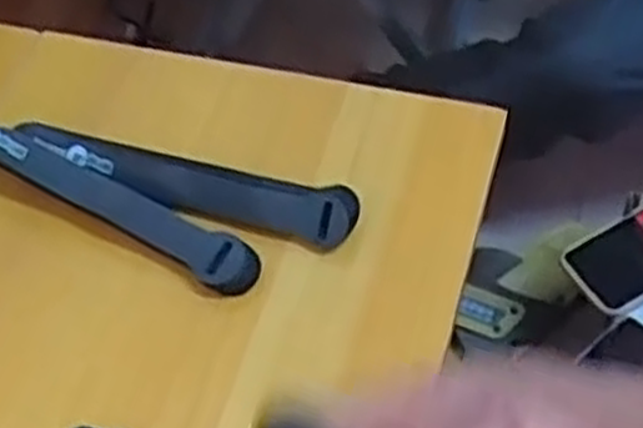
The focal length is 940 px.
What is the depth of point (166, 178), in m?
0.498
